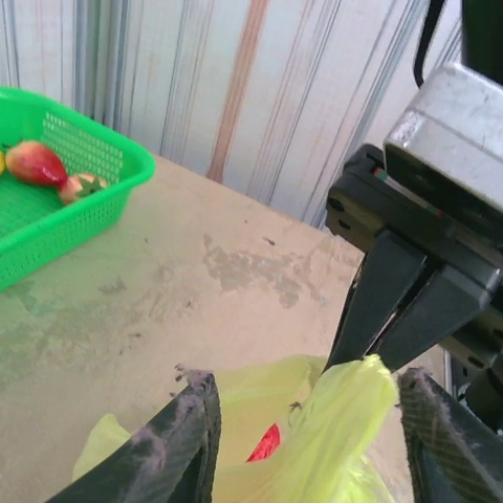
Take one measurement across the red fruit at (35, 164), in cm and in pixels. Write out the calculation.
Real size ~ 5.7 cm
Edge pixels: (35, 183), (37, 141)
Apparent size = sqrt((37 - 35)**2 + (183 - 141)**2) = 42 px
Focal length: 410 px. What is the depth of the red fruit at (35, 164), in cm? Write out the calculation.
Distance from the camera = focal length * real size / apparent size = 410 * 5.7 / 42 = 55.6 cm
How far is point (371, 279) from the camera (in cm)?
14.6
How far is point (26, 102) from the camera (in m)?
0.56
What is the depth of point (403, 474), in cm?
42.5
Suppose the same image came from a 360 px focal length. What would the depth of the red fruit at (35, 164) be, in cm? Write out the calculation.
Distance from the camera = focal length * real size / apparent size = 360 * 5.7 / 42 = 48.9 cm
